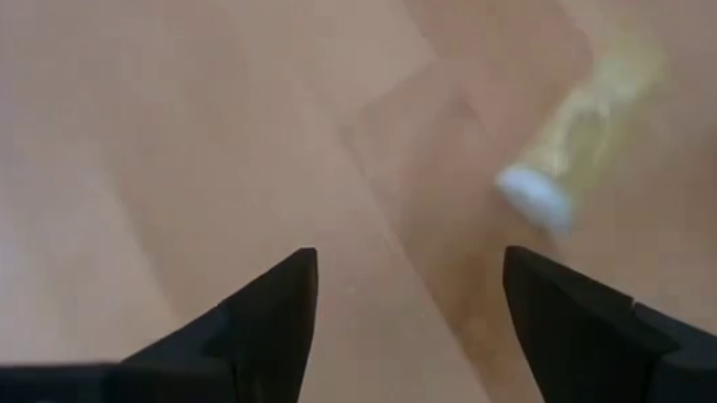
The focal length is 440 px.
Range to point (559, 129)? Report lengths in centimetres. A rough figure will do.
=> 16 centimetres
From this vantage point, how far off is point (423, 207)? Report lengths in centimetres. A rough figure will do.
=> 17 centimetres
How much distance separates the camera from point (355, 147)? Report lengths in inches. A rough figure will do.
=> 7 inches
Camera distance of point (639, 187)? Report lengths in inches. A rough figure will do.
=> 6 inches
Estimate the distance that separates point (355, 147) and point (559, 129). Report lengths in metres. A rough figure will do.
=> 0.08 metres
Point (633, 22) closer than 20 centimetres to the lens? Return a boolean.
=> True
